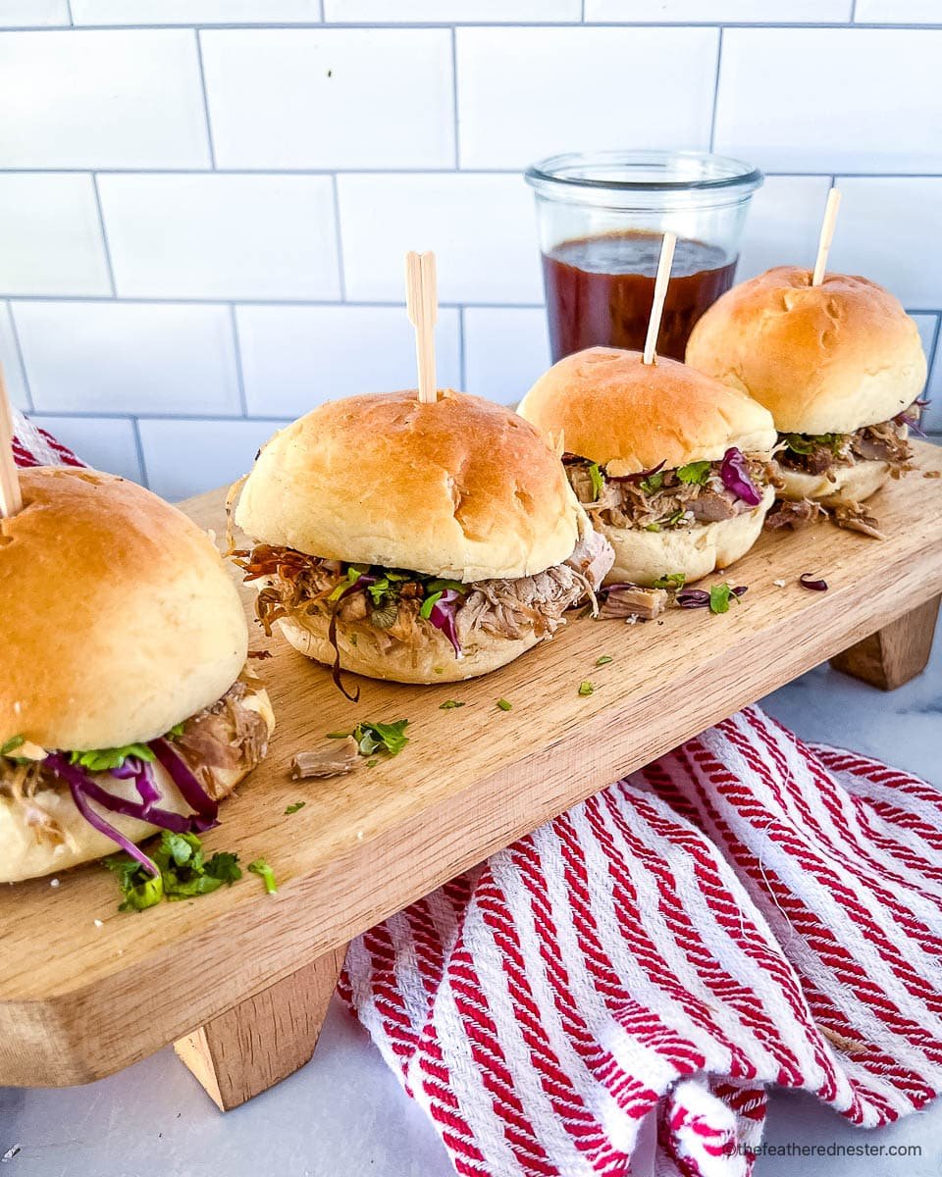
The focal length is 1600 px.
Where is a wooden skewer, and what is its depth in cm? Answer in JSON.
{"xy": [423, 318], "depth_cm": 36.1}
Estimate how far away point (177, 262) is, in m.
0.531
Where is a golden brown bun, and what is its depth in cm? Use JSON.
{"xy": [414, 488], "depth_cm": 34.6}
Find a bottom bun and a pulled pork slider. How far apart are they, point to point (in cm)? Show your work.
Bottom bun: at (402, 653), depth ≈ 35.8 cm
Pulled pork slider: at (414, 537), depth ≈ 34.5 cm
Offset in the image plane ≈ 2.6 cm
Depth offset = 35.8 − 34.5 = 1.3 cm
Distance = √(offset in the image plane² + depth offset²) = √(2.6² + 1.3²) = 2.9 cm
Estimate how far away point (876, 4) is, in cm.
46.8
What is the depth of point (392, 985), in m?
0.346
